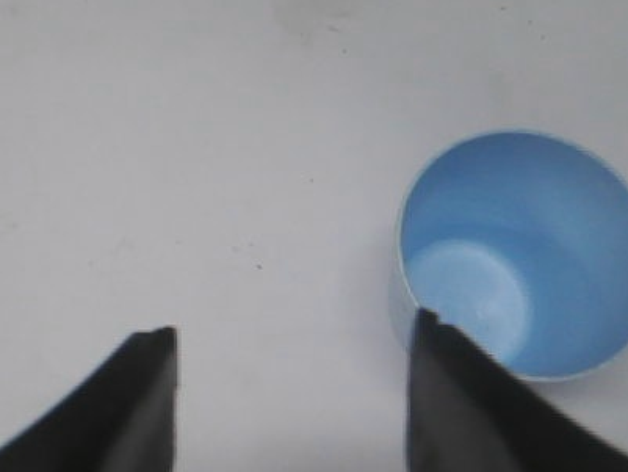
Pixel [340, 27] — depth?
It's roughly 0.340 m from the lens.
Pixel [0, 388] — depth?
It's roughly 0.281 m from the lens.
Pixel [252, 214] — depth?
It's roughly 0.309 m from the lens.
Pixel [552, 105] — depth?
It's roughly 0.335 m from the lens.
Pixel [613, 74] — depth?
It's roughly 0.342 m from the lens.
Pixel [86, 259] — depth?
It's roughly 0.298 m from the lens.
